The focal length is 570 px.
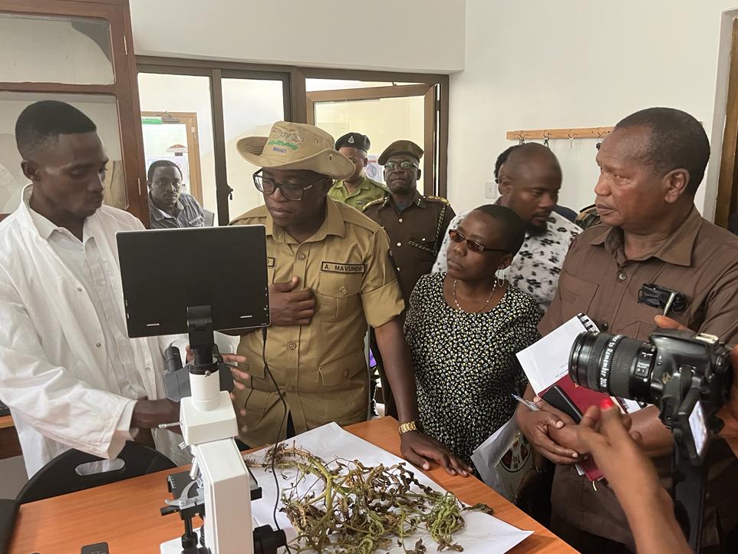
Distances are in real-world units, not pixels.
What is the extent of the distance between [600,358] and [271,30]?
2800 mm

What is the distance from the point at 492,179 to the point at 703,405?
3.01 metres

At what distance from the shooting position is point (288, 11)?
3.19 metres

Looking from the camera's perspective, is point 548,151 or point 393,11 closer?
point 548,151

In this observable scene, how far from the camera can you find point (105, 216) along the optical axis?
1.67 m

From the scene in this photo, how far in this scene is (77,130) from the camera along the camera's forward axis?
60.9 inches

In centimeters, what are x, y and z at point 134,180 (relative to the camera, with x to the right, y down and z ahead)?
(-100, -41, 243)

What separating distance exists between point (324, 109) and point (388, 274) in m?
2.24

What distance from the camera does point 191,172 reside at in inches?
127

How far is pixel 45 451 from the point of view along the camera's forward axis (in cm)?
154

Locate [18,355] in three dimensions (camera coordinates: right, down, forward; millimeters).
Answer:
(-787, 177, 1275)

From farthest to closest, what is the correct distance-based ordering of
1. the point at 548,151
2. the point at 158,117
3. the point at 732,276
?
the point at 158,117
the point at 548,151
the point at 732,276

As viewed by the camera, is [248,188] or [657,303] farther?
[248,188]

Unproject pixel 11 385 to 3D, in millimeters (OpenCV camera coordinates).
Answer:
(-803, 244, 1273)

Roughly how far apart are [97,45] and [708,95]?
259 cm

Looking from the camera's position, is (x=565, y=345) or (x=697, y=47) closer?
(x=565, y=345)

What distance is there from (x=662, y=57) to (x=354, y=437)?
2302 mm

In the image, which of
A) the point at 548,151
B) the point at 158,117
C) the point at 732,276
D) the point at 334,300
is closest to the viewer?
the point at 732,276

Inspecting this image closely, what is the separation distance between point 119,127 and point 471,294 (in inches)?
65.3

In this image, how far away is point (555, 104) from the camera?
322cm

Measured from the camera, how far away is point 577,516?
148 cm

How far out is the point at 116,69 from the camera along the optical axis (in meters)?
2.36

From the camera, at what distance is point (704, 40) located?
2465 mm
